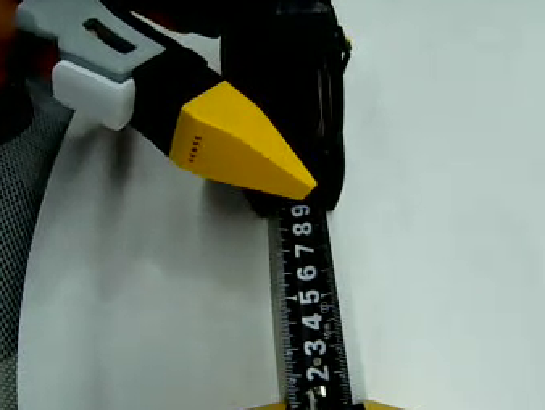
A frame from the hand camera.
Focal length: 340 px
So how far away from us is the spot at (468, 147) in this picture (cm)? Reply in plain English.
That's 16.8 centimetres.
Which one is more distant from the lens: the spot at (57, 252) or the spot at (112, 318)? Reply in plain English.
It's the spot at (57, 252).
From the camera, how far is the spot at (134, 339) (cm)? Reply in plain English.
Maybe 14.4 centimetres.
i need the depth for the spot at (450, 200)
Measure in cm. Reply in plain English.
About 15.4 centimetres from the camera.
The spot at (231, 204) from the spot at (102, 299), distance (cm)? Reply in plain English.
roughly 8.4 centimetres
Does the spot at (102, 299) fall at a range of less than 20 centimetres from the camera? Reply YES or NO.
YES
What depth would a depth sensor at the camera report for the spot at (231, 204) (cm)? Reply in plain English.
It's 17.2 centimetres away.
